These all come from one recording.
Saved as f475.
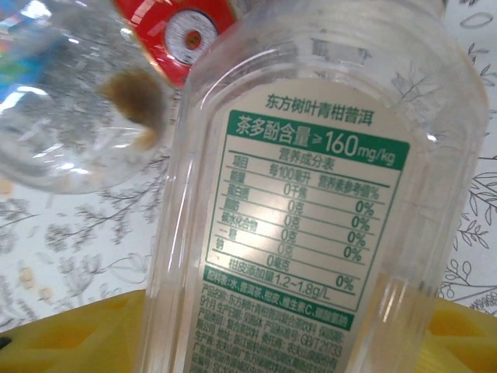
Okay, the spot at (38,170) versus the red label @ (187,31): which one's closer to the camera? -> red label @ (187,31)
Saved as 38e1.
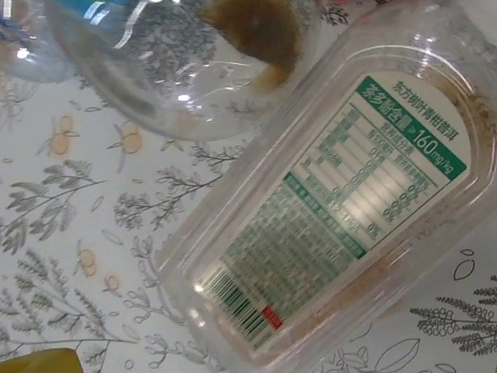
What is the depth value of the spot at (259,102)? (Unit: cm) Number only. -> 16.8
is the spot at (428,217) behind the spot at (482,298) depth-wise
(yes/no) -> no
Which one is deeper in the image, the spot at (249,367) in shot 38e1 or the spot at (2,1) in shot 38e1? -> spot at (2,1) in shot 38e1
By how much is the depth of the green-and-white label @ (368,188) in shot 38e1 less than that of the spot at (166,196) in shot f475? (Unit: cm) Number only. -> 6.4
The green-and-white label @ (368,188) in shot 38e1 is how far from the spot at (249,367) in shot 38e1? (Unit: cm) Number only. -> 5.8
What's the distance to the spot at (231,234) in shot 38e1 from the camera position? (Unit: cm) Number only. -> 11.2
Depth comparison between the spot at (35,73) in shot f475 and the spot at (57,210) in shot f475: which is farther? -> spot at (57,210) in shot f475
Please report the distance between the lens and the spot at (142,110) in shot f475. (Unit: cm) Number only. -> 15.8
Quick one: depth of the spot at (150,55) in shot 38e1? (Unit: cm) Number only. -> 19.2
